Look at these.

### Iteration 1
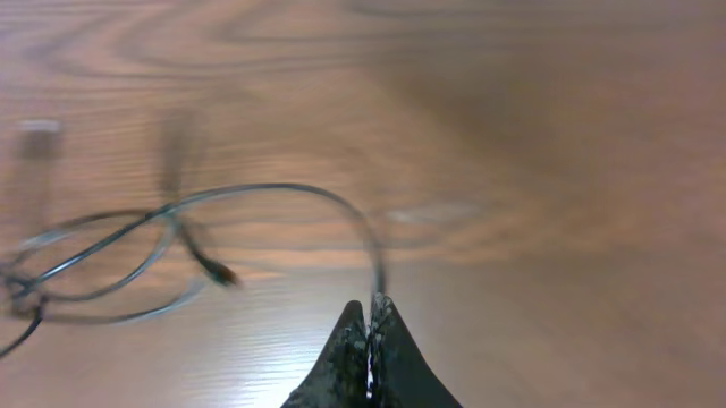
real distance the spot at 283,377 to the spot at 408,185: 20.5 centimeters

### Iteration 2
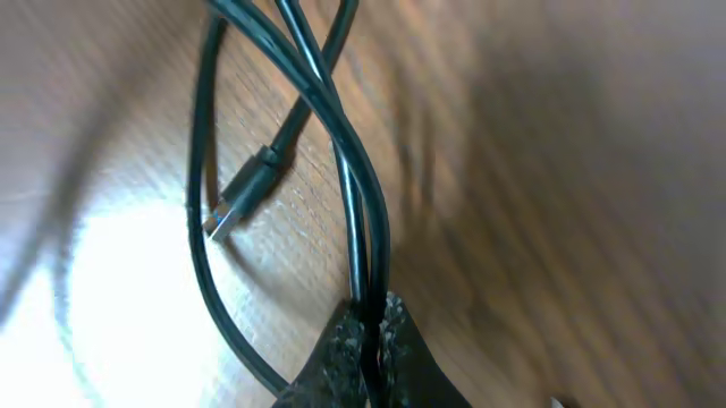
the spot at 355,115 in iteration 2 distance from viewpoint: 13.5 centimeters
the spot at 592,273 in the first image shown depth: 31.4 centimeters
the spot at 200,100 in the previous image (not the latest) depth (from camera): 36.3 centimeters
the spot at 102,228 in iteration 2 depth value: 12.4 centimeters
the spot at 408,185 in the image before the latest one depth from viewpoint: 33.6 centimeters
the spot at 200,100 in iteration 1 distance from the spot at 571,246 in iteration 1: 37.2 centimeters
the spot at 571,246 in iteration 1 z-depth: 31.8 centimeters
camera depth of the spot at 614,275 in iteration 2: 15.0 centimeters
